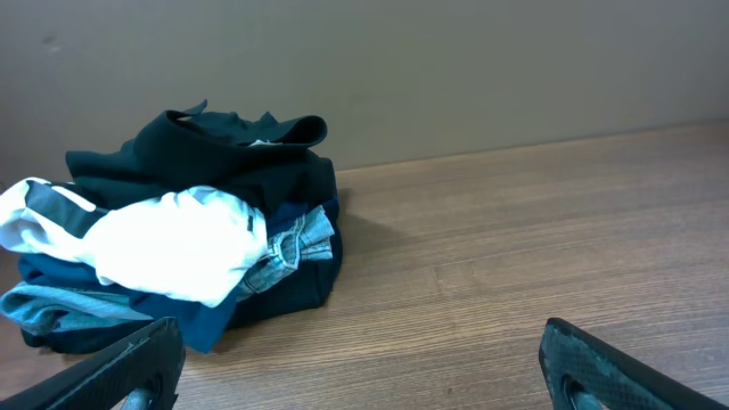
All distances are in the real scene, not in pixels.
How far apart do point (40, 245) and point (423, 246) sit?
349 mm

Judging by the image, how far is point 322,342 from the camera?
316 millimetres

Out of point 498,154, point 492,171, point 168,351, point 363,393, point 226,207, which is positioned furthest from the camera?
point 498,154

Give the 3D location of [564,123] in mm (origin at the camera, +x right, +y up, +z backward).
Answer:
(337, 140, -622)

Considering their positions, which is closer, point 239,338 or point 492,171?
point 239,338

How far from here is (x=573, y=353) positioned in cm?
8.1

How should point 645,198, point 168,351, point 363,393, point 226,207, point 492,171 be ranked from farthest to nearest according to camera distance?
point 492,171 → point 645,198 → point 226,207 → point 363,393 → point 168,351

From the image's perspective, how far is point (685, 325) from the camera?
11.47 inches

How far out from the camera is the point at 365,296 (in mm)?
360

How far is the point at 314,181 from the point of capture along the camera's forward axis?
0.377m

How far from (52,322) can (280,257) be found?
0.206 m

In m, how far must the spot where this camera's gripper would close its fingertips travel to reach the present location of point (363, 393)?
0.204

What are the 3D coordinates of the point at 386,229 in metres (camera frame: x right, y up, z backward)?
(0.027, -0.029, -0.458)

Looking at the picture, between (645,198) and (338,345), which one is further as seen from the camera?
(645,198)

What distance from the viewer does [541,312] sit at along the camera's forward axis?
0.318 m

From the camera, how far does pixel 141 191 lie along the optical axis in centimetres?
31.0

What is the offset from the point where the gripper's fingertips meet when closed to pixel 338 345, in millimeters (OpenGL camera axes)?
(-21, -84, -217)

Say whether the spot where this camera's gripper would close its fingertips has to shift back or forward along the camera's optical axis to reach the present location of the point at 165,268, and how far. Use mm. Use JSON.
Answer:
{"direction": "forward", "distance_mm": 173}

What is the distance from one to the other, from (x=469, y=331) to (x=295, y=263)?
0.161m

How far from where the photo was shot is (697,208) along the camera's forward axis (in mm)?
424

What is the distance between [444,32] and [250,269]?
16.74 inches

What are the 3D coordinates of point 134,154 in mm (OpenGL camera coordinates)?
(-192, 43, -306)

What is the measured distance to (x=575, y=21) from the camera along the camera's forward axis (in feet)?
1.754

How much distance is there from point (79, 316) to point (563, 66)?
685 millimetres

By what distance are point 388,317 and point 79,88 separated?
1.784 ft

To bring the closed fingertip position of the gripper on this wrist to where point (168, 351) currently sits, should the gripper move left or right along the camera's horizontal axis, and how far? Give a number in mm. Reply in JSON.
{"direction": "left", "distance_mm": 46}

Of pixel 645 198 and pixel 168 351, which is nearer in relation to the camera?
pixel 168 351
